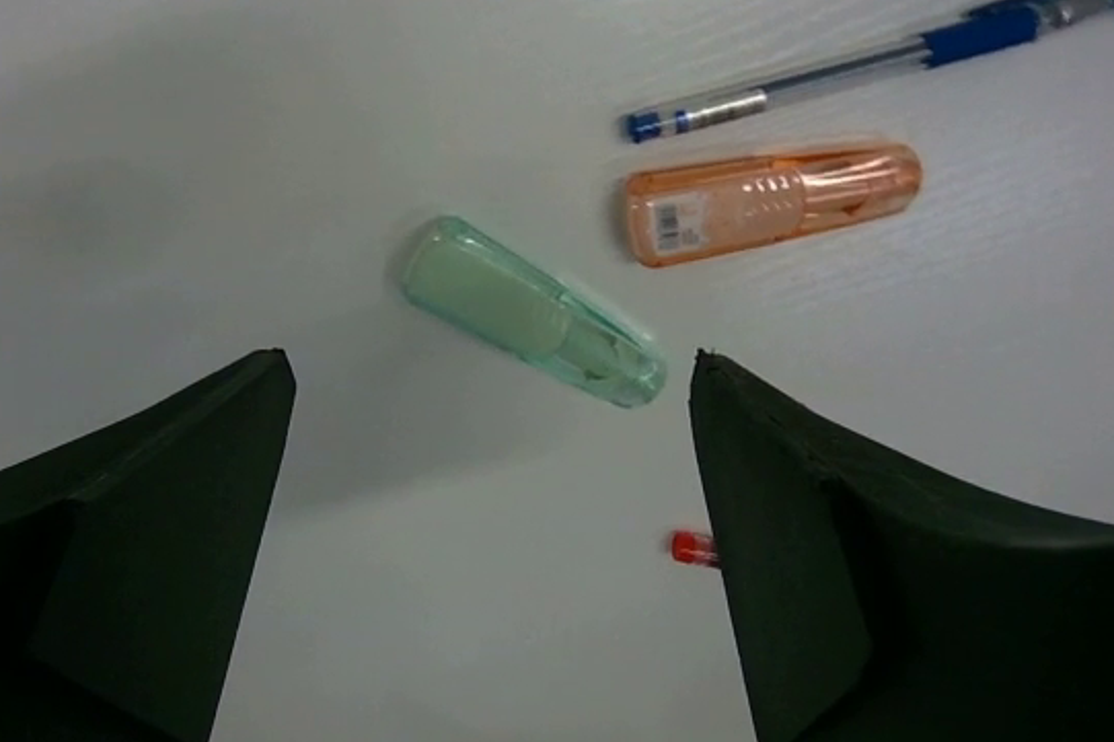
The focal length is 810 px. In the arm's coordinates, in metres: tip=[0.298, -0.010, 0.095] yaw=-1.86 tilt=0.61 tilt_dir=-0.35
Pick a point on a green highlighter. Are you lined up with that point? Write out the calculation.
Green highlighter: pixel (463, 278)
Where the gripper would land if lowered vertically: (482, 259)
Error right in the picture ≈ -0.006 m
Error up in the picture ≈ -0.006 m
Picture right, in the arm's axes = (cos(yaw), sin(yaw)) = (cos(-1.86), sin(-1.86)) = (-0.285, -0.958)
Picture up, in the arm's axes = (-sin(yaw), cos(yaw)) = (0.958, -0.285)
Move = error right * picture right + error up * picture up = -0.006 * (-0.285, -0.958) + (-0.006) * (0.958, -0.285) = (-0.004, 0.007) m
New position = tip + move = (0.298, -0.010) + (-0.004, 0.007) = (0.294, -0.003) m
Distance to move = sqrt((-0.004)^2 + 0.007^2) = 0.008 m
Lined up (within 0.02 m)? 0.008 < 0.02, so yes
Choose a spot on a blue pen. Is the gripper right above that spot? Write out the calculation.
Blue pen: pixel (1001, 23)
Where the gripper would land if lowered vertically: (482, 259)
Error right in the picture ≈ 0.141 m
Error up in the picture ≈ 0.063 m
Picture right, in the arm's axes = (cos(yaw), sin(yaw)) = (cos(-1.86), sin(-1.86)) = (-0.285, -0.958)
Picture up, in the arm's axes = (-sin(yaw), cos(yaw)) = (0.958, -0.285)
Move = error right * picture right + error up * picture up = 0.141 * (-0.285, -0.958) + 0.063 * (0.958, -0.285) = (0.020, -0.153) m
New position = tip + move = (0.298, -0.010) + (0.020, -0.153) = (0.318, -0.163) m
Distance to move = sqrt(0.020^2 + (-0.153)^2) = 0.154 m
Lined up (within 0.02 m)? 0.154 >= 0.02, so no
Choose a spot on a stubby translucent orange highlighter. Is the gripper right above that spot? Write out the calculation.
Stubby translucent orange highlighter: pixel (728, 206)
Where the gripper would land if lowered vertically: (482, 259)
Error right in the picture ≈ 0.068 m
Error up in the picture ≈ 0.015 m
Picture right, in the arm's axes = (cos(yaw), sin(yaw)) = (cos(-1.86), sin(-1.86)) = (-0.285, -0.958)
Picture up, in the arm's axes = (-sin(yaw), cos(yaw)) = (0.958, -0.285)
Move = error right * picture right + error up * picture up = 0.068 * (-0.285, -0.958) + 0.015 * (0.958, -0.285) = (-0.005, -0.069) m
New position = tip + move = (0.298, -0.010) + (-0.005, -0.069) = (0.293, -0.079) m
Distance to move = sqrt((-0.005)^2 + (-0.069)^2) = 0.069 m
Lined up (within 0.02 m)? 0.069 >= 0.02, so no
